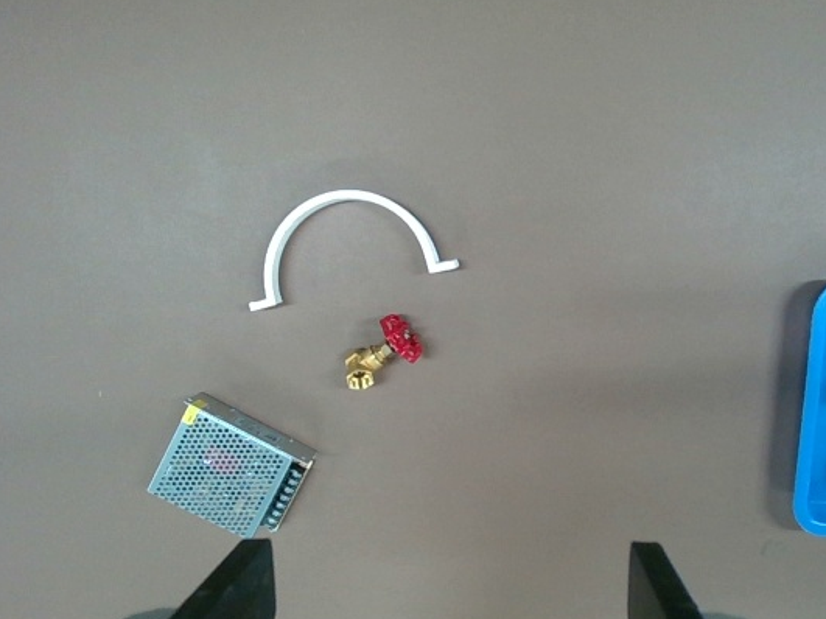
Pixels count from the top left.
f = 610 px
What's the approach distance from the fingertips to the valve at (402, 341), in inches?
It's 15.5 in.
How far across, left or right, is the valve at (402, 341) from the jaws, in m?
It comes to 0.070 m left.
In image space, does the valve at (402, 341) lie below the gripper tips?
No.
